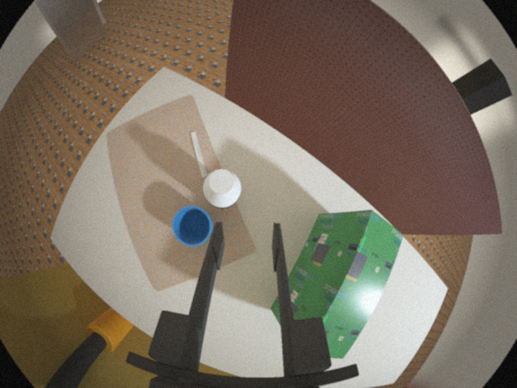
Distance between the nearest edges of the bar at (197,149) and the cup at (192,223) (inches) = 2.5
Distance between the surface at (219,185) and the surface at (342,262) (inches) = 7.9
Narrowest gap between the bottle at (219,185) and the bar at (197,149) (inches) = 0.9
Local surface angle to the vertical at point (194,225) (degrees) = 90
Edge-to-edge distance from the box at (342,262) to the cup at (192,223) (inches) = 7.2
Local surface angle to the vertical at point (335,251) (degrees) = 0
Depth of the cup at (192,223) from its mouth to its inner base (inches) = 2.3
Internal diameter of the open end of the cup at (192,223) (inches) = 2.4
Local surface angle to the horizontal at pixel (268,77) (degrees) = 90
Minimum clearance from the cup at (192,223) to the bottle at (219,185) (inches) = 0.6
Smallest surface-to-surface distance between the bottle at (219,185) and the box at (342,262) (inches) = 6.8
